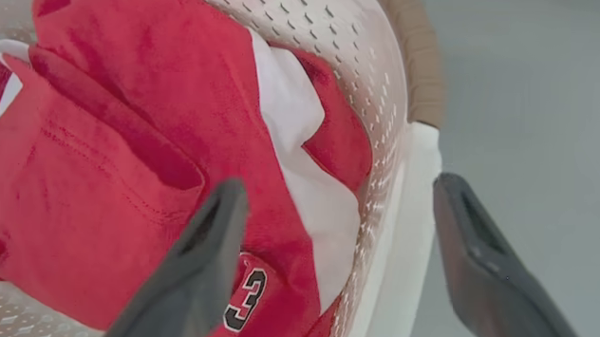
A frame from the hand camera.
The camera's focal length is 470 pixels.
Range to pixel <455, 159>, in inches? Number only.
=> 10.2
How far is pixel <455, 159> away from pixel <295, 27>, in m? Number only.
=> 0.121
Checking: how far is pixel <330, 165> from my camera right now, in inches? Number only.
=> 8.7
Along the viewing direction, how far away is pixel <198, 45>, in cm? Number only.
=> 21.1
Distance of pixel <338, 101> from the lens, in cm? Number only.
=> 21.5
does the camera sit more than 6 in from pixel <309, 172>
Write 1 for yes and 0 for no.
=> 1
